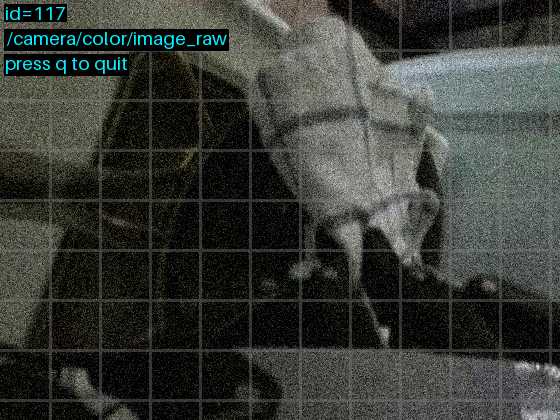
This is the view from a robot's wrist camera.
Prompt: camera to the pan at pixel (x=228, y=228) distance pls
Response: It's roughly 237 mm from the lens.

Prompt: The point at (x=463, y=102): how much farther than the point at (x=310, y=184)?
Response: Approximately 297 mm.

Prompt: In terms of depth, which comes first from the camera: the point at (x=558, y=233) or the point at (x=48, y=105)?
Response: The nearer one is the point at (x=48, y=105).

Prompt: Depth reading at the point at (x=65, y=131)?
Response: I'd say 232 mm.

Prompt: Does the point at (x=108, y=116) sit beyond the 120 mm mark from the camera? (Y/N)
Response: Y.

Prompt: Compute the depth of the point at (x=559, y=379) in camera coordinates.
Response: 104 mm.

